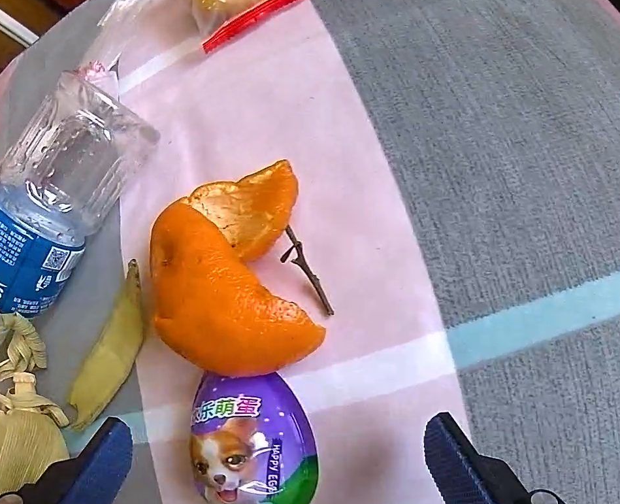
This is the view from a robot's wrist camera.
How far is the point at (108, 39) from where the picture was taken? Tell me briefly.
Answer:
I'd estimate 184 millimetres.
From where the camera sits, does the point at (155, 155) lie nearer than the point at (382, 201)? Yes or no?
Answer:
No.
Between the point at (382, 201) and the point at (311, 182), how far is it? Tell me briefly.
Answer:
Approximately 30 millimetres.
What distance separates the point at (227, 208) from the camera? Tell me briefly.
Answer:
Somewhere near 148 millimetres.
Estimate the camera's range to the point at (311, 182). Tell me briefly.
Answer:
It's about 164 millimetres away.
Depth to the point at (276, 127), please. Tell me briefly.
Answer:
Roughly 177 millimetres.
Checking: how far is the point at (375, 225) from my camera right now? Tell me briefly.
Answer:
About 151 millimetres.
